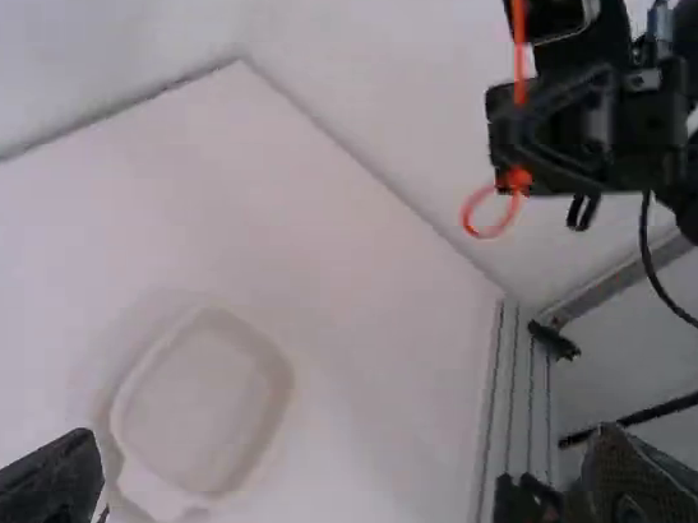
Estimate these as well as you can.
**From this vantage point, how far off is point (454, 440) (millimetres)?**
675 millimetres

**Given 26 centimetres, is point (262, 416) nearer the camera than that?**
no

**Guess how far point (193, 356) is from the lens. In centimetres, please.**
51.1 centimetres

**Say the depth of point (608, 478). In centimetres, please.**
8.6 centimetres

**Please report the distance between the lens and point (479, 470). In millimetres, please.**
661 millimetres

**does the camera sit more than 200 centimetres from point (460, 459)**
no

